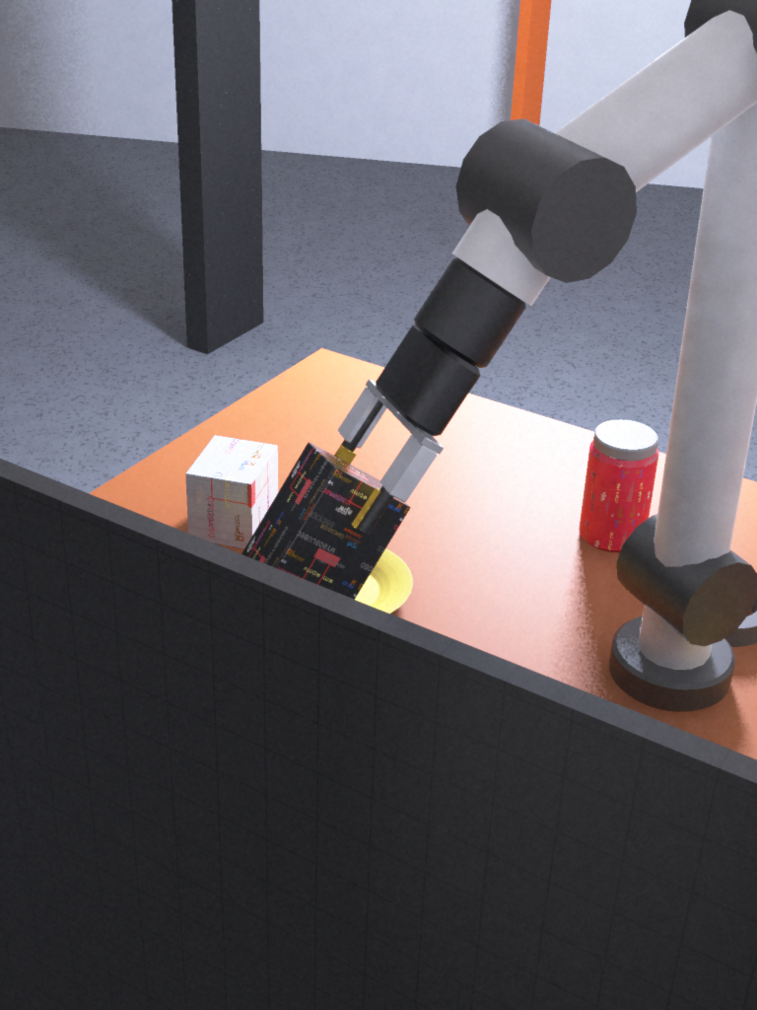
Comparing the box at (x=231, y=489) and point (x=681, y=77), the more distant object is the box at (x=231, y=489).
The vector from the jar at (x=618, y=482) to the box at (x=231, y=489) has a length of 1.4 ft.
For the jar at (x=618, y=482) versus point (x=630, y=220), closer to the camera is point (x=630, y=220).
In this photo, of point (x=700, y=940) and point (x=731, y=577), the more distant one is point (x=731, y=577).
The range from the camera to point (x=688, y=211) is 15.1 ft.
